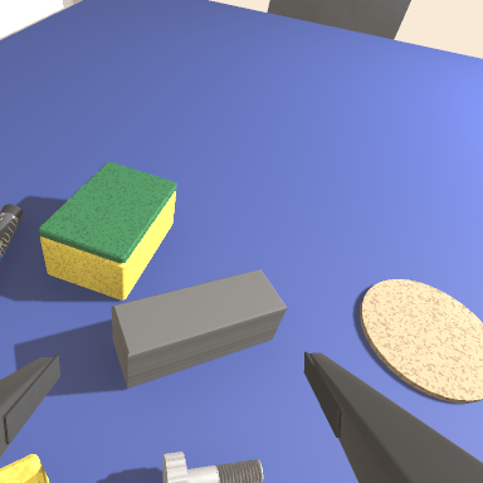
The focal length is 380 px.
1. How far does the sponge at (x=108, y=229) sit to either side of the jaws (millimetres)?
Left by 51 millimetres
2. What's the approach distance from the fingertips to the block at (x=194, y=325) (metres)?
0.061 metres
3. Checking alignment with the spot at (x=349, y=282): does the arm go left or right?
Right
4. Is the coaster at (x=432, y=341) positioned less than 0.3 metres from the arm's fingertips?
Yes
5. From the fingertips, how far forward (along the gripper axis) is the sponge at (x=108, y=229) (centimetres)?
10.3 centimetres
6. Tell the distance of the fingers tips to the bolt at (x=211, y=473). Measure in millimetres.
65 millimetres
